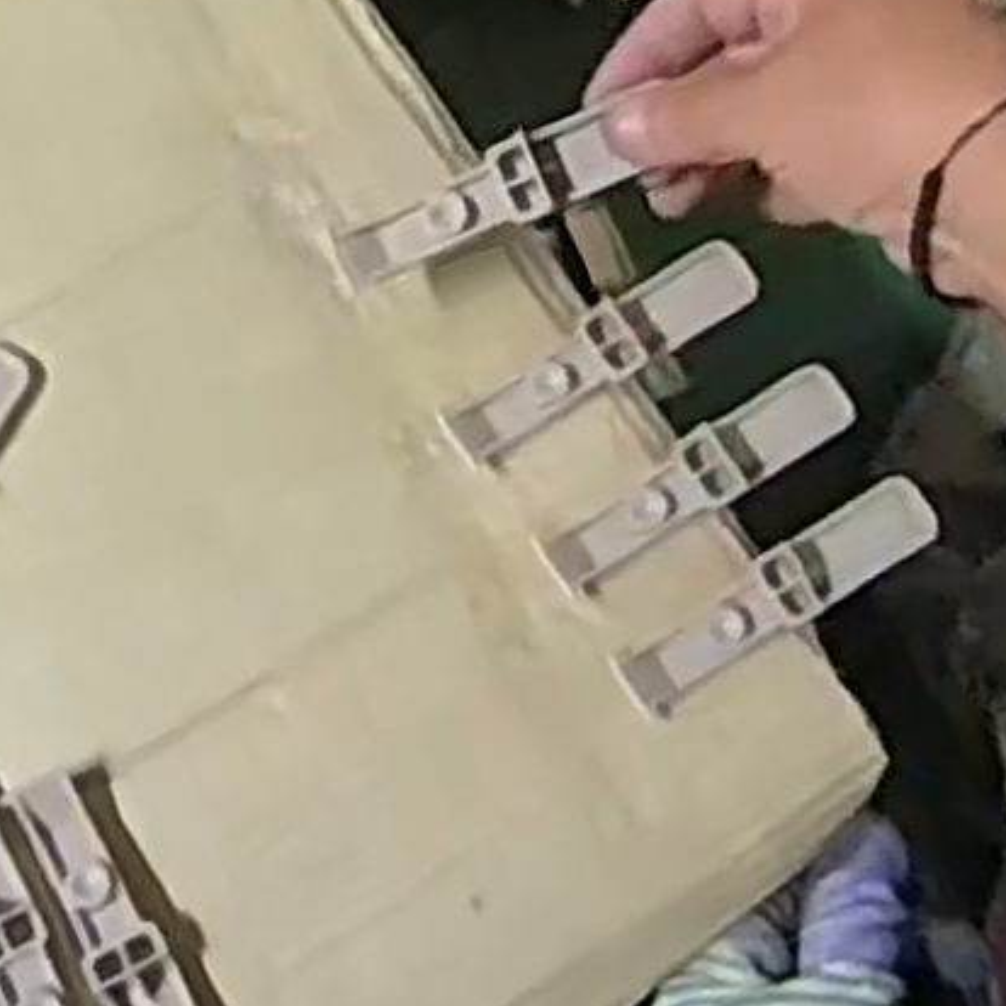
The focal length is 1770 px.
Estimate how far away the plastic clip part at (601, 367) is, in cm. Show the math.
Opposite edges: (454, 443), (747, 261)
True size ≈ 9.6 cm
Apparent size = √((747 - 454)² + (443 - 261)²) = 345 px
Distance = focal length × true size / apparent size = 1770 × 9.6 / 345 = 49.3 cm
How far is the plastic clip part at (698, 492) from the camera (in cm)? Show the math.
Opposite edges: (553, 572), (841, 386)
True size ≈ 9.4 cm
Apparent size = √((841 - 553)² + (572 - 386)²) = 343 px
Distance = focal length × true size / apparent size = 1770 × 9.4 / 343 = 48.5 cm
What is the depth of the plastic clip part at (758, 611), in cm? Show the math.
Opposite edges: (629, 692), (925, 495)
True size ≈ 9.7 cm
Apparent size = √((925 - 629)² + (692 - 495)²) = 356 px
Distance = focal length × true size / apparent size = 1770 × 9.7 / 356 = 48.2 cm
